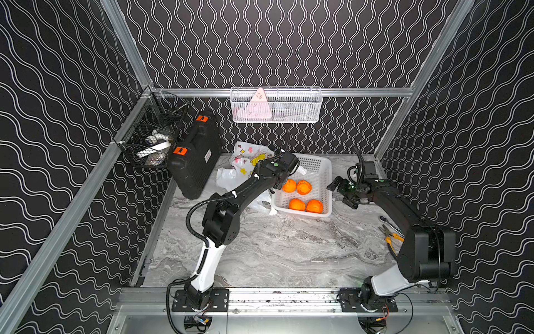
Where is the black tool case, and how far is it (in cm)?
(192, 163), 89.8 cm
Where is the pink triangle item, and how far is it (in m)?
(258, 107), 0.880 m
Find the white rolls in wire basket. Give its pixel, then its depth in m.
(158, 144), 0.768 m
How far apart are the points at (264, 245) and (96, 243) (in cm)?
58.5
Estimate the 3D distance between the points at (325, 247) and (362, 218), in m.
0.243
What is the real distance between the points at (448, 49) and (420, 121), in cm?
27.1
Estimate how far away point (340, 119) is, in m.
1.085
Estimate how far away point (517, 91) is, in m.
0.546
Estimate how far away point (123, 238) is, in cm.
78.6
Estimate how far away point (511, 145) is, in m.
0.556
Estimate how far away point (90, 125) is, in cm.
63.4
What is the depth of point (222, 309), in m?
0.740
